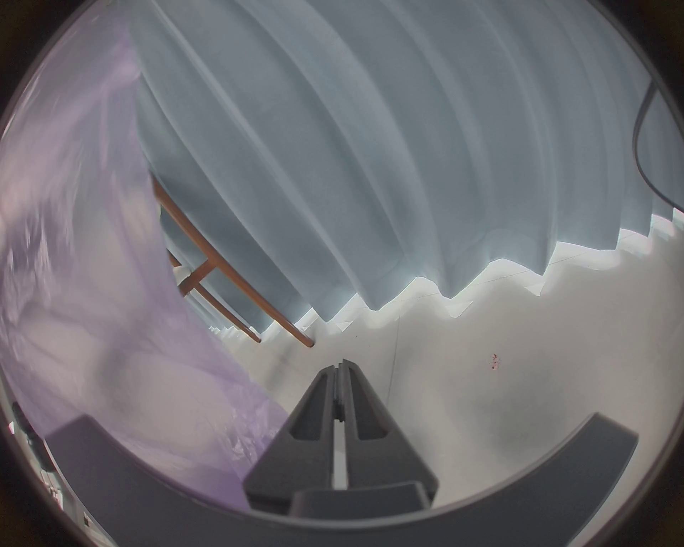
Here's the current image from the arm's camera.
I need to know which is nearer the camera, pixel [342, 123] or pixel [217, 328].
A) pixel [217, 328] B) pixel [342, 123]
B
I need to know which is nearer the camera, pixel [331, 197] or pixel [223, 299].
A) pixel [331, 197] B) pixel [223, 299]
A
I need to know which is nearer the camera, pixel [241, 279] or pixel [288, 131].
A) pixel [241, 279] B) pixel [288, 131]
B
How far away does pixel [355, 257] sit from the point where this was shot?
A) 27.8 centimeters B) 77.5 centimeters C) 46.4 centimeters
C
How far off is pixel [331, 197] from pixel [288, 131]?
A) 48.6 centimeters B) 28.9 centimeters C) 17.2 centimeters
C
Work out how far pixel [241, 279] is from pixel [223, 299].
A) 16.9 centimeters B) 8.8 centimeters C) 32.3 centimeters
C
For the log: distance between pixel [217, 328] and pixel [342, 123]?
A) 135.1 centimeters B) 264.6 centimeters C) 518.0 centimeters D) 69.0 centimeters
A
